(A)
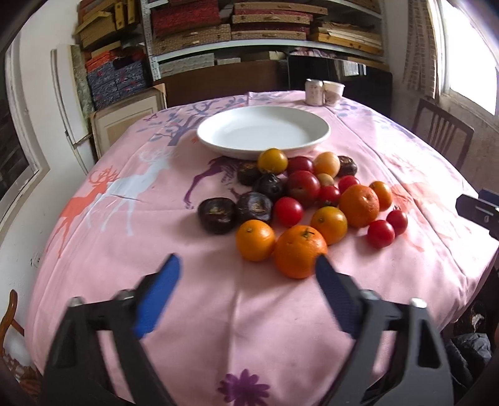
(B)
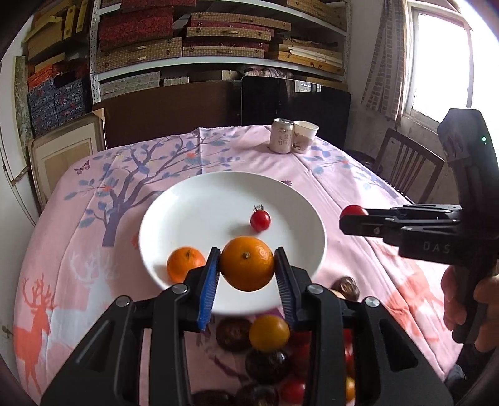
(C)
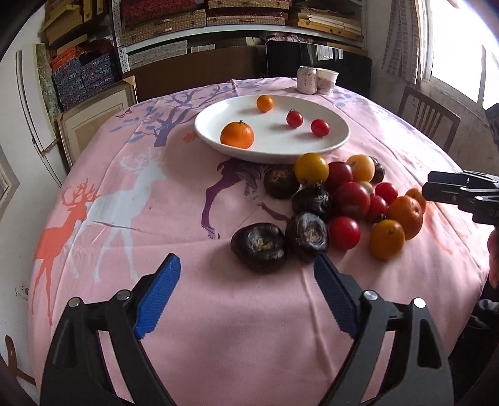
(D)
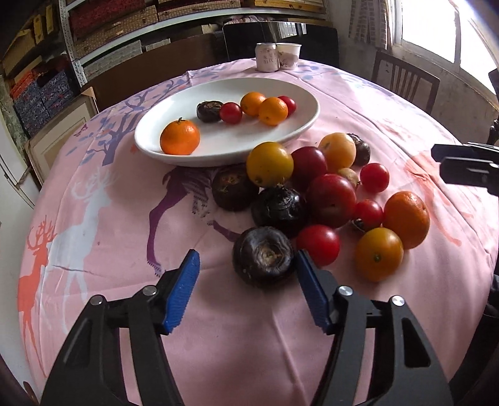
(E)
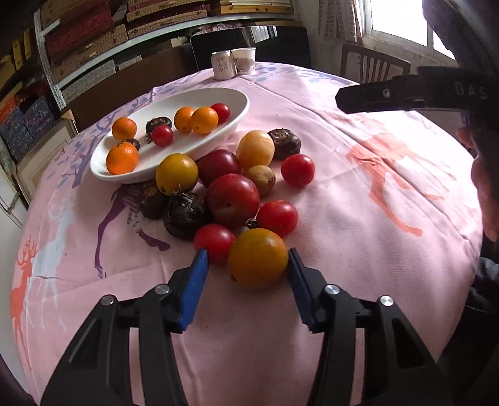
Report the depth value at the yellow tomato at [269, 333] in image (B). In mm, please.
The yellow tomato at [269, 333] in image (B) appears at a camera distance of 138 mm.
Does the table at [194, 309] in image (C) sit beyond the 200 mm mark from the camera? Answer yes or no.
No.
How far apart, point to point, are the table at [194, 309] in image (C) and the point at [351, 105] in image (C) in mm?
The real-world distance between the table at [194, 309] in image (C) and the point at [351, 105] in image (C) is approximately 590 mm.
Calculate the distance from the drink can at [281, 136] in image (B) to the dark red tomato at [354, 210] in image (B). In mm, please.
A straight line from the drink can at [281, 136] in image (B) to the dark red tomato at [354, 210] in image (B) would be 384 mm long.
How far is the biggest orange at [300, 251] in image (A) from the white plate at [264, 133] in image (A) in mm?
Going straight from the biggest orange at [300, 251] in image (A) to the white plate at [264, 133] in image (A) covers 298 mm.
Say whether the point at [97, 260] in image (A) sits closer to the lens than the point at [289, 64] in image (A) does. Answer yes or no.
Yes.
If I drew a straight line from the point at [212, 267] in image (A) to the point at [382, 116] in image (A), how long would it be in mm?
The direct distance between the point at [212, 267] in image (A) and the point at [382, 116] in image (A) works out to 649 mm.
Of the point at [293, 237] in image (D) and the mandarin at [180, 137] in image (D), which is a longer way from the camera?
Checking the point at [293, 237] in image (D) against the mandarin at [180, 137] in image (D), the farther from the camera turns out to be the mandarin at [180, 137] in image (D).
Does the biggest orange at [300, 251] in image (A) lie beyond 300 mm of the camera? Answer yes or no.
No.
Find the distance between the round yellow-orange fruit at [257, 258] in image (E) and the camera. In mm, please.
The distance between the camera and the round yellow-orange fruit at [257, 258] in image (E) comes out to 98 mm.
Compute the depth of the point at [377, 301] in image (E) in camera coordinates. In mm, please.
Judging by eye, the point at [377, 301] in image (E) is 62 mm from the camera.
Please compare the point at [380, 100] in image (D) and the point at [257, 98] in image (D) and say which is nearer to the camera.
For the point at [380, 100] in image (D) versus the point at [257, 98] in image (D), closer to the camera is the point at [257, 98] in image (D).
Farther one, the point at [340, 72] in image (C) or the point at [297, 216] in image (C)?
Of the pair the point at [340, 72] in image (C) and the point at [297, 216] in image (C), the one farther out is the point at [340, 72] in image (C).
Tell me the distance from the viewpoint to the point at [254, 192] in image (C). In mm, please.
In camera coordinates, the point at [254, 192] in image (C) has a depth of 216 mm.
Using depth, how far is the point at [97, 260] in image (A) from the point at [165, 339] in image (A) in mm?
The distance from the point at [97, 260] in image (A) to the point at [165, 339] in image (A) is 137 mm.
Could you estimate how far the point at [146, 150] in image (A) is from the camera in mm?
The point at [146, 150] in image (A) appears at a camera distance of 385 mm.
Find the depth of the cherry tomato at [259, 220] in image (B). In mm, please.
The distance between the camera and the cherry tomato at [259, 220] in image (B) comes out to 270 mm.
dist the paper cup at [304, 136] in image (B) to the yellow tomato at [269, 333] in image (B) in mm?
The paper cup at [304, 136] in image (B) and the yellow tomato at [269, 333] in image (B) are 486 mm apart.
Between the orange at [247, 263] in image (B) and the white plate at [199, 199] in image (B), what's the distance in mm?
A string stretched from the orange at [247, 263] in image (B) to the white plate at [199, 199] in image (B) would measure 235 mm.
